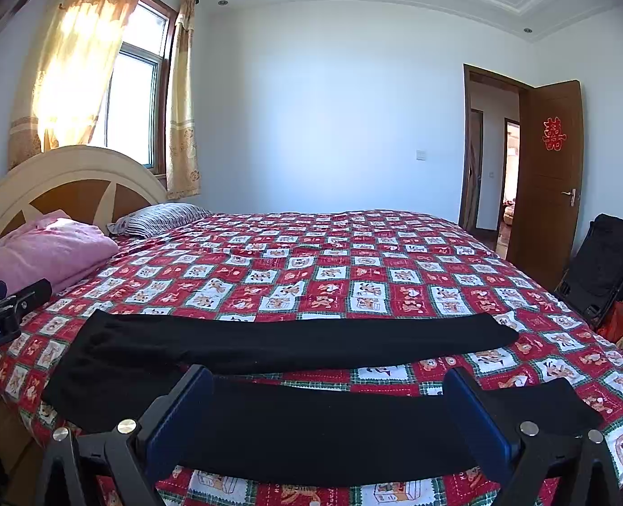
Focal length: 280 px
(1) Quick one: pixel (270, 293) nearer the lens than pixel (273, 168)? (yes/no)
Solution: Yes.
(2) the depth at pixel (451, 65)?
Solution: About 1.92 metres.
(3) Work out how far pixel (107, 207) is from the camera's viewpoint.
Solution: About 1.23 metres.
(4) Need depth of pixel (466, 153) from the camera.
Solution: About 2.19 metres.
